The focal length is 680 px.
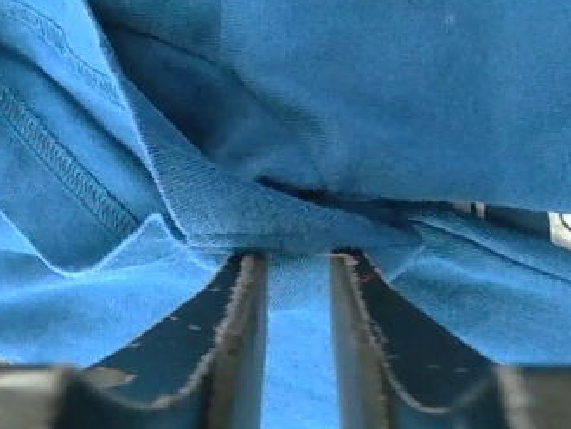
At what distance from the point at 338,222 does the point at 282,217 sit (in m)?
0.013

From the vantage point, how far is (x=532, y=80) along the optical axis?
12.7cm

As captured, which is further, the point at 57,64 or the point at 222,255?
the point at 57,64

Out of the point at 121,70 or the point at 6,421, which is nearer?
the point at 6,421

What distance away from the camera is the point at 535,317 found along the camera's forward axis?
152mm

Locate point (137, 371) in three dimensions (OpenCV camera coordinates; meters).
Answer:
(-0.017, 0.018, 0.080)

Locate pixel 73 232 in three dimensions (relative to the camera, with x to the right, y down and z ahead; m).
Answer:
(-0.057, 0.005, 0.185)

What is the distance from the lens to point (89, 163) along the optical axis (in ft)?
0.618

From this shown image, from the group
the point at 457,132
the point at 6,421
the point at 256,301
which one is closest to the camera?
the point at 6,421

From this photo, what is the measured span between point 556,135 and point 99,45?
10.5 cm

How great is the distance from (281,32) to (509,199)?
0.058m

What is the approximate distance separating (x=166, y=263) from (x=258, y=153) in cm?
5.9

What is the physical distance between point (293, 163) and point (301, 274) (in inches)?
1.17

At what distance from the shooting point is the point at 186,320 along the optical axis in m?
0.099

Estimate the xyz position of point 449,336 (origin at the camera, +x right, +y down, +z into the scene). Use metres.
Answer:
(0.022, 0.016, 0.093)

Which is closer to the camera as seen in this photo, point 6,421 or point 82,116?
point 6,421

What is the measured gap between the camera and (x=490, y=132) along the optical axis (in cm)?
13.4

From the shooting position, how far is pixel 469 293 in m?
0.159

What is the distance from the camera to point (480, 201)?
0.140 m

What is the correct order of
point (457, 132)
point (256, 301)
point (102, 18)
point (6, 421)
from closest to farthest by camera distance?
point (6, 421)
point (256, 301)
point (457, 132)
point (102, 18)

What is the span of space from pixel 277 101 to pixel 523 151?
0.052 meters

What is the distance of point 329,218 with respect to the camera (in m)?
0.152

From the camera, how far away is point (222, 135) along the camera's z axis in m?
0.159
